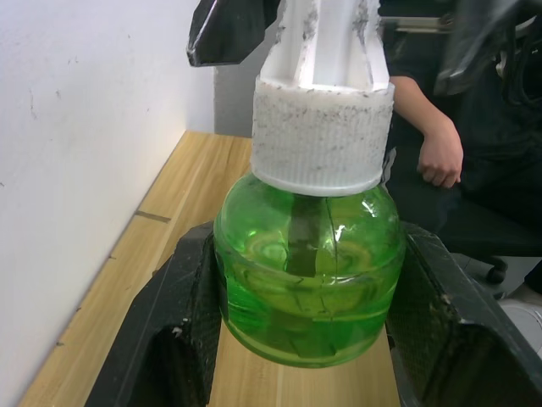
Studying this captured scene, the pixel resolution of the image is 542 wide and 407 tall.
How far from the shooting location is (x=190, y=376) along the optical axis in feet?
0.20

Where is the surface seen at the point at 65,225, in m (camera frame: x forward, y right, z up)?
(0.282, -0.173, -0.021)

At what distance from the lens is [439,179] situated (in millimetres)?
680

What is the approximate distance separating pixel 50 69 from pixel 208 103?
0.50 meters

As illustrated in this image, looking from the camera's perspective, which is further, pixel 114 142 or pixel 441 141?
pixel 441 141

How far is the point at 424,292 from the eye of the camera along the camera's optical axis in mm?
65

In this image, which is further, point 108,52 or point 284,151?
point 108,52

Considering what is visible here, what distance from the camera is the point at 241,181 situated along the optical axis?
0.243 feet

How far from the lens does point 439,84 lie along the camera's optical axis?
8.3 centimetres

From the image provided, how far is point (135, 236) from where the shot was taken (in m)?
0.39

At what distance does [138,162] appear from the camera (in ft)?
1.36

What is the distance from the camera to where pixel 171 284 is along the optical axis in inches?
2.55

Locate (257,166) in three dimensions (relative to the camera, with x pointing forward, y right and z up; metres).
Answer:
(0.066, -0.003, 0.007)

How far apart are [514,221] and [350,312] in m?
1.00

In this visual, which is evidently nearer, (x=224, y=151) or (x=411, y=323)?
(x=411, y=323)

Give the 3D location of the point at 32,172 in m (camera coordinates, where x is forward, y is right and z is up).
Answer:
(0.238, -0.169, 0.020)

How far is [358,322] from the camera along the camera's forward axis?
0.07 meters

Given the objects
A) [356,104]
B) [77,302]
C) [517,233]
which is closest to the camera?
[356,104]

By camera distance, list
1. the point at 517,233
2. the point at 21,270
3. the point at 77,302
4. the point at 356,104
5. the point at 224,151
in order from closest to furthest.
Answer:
the point at 356,104 → the point at 21,270 → the point at 77,302 → the point at 224,151 → the point at 517,233

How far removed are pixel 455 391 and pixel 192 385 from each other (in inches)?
1.96

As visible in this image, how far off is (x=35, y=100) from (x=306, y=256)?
25.4 cm

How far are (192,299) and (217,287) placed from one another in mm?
14

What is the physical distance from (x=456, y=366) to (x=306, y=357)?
0.094ft
